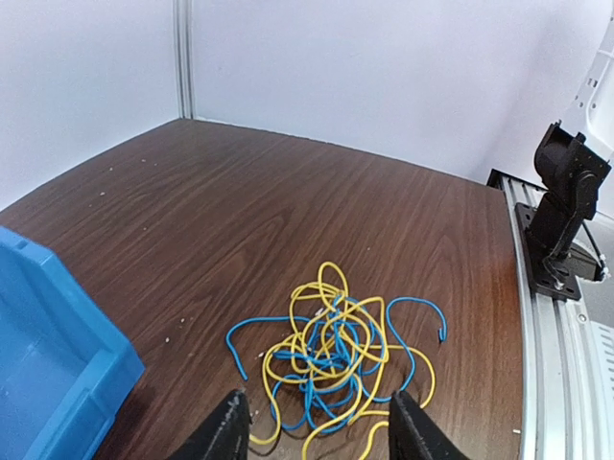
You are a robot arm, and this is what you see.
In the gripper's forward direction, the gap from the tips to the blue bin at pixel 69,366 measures 66 millimeters.
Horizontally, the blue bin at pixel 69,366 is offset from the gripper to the left.
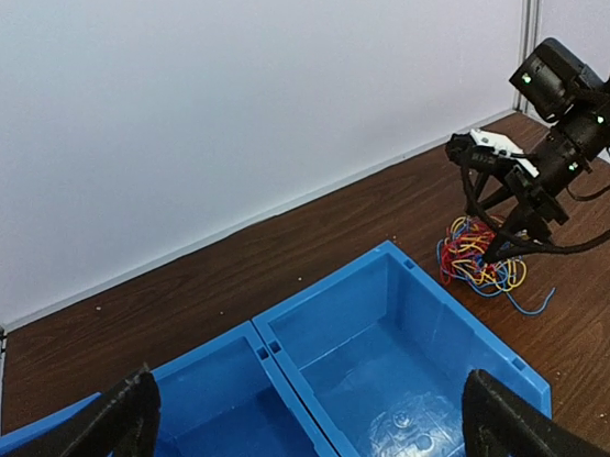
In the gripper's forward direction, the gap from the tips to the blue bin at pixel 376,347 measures 222 millimeters.
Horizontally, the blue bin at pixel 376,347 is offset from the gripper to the right.
